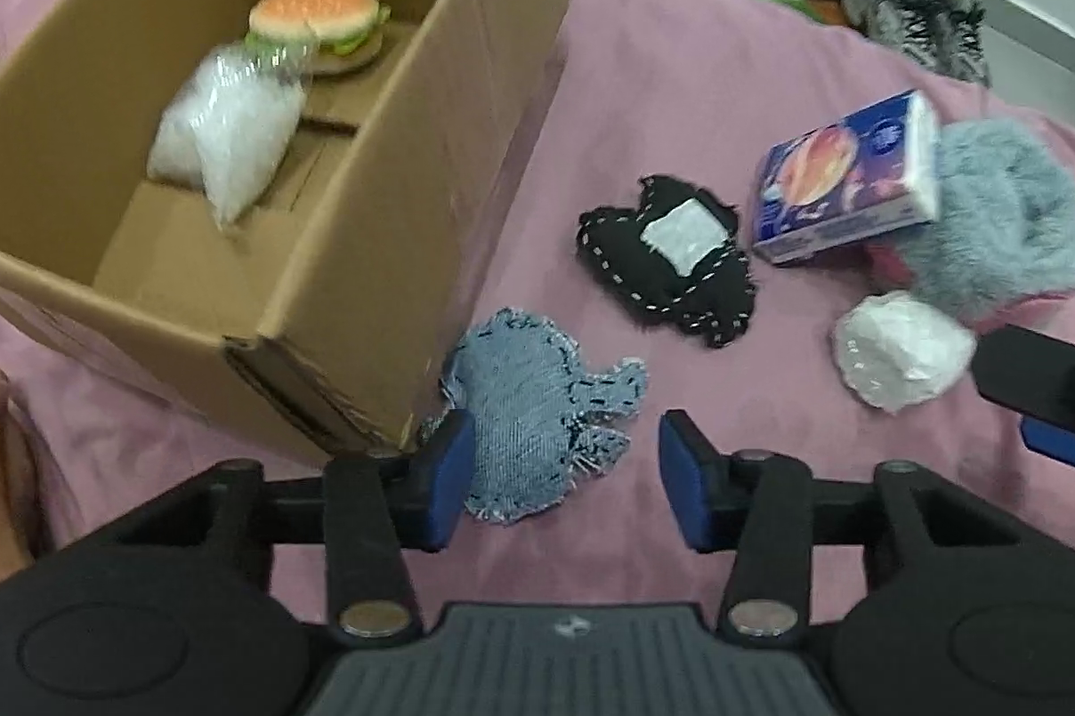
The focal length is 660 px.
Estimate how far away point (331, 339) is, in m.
0.121
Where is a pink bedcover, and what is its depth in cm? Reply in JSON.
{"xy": [683, 76], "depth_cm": 28.0}
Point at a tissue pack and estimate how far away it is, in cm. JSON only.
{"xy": [861, 177], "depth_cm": 20.6}
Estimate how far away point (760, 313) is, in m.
0.232
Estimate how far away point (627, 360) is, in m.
0.202
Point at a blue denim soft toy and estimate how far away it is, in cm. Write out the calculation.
Location: (515, 370)
Endpoints: (484, 520), (568, 336)
Apparent size = √((568 - 484)² + (520 - 336)²) = 202 px
Real size ≈ 6.1 cm
Depth = focal length × real size / apparent size = 660 × 6.1 / 202 = 19.9 cm
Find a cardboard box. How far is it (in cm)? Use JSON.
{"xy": [308, 330], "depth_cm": 11.3}
